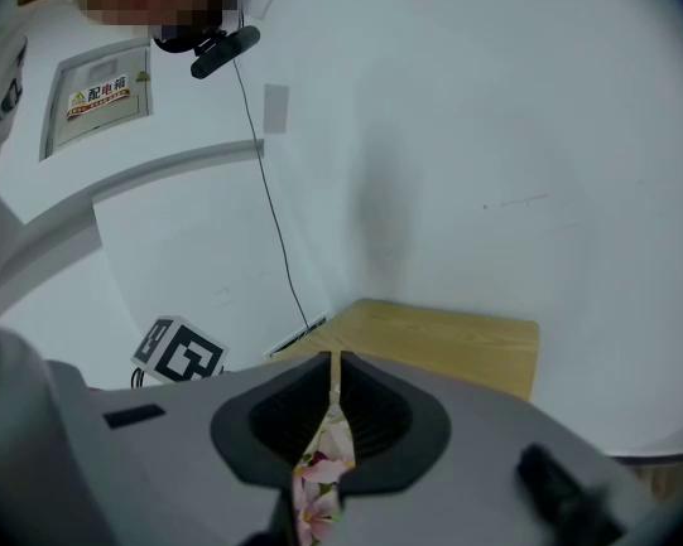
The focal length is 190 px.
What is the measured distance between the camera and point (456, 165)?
1.093 feet

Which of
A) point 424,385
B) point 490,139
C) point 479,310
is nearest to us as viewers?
point 424,385

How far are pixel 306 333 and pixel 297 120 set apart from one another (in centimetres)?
87.9

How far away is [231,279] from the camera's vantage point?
624 mm

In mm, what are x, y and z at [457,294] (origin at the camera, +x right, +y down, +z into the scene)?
(308, 60, 465)

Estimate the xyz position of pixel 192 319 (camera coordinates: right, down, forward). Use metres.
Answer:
(-0.500, 0.167, 0.537)

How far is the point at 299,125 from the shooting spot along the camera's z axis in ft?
1.94

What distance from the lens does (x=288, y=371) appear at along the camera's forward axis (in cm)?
8.4

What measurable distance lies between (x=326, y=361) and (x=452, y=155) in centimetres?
44.4

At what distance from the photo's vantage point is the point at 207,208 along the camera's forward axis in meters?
0.56

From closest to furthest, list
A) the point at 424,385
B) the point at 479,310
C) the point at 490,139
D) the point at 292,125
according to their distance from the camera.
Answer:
the point at 424,385 < the point at 490,139 < the point at 479,310 < the point at 292,125

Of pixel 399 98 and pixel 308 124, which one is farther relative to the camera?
pixel 308 124

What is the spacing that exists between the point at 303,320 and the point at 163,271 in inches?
22.30

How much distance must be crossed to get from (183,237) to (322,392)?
688 millimetres

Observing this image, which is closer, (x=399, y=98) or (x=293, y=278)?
(x=399, y=98)

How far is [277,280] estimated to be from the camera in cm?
73.4

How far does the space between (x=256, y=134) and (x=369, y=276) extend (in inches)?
28.15

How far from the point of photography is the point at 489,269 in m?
0.38

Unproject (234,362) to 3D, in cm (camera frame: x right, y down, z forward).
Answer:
(-39.5, 34.1, 62.3)

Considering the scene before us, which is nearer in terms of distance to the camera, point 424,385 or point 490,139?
point 424,385

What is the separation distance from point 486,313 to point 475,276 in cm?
10.6

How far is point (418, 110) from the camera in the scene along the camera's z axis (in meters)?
0.32

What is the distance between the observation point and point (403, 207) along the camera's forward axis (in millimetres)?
475
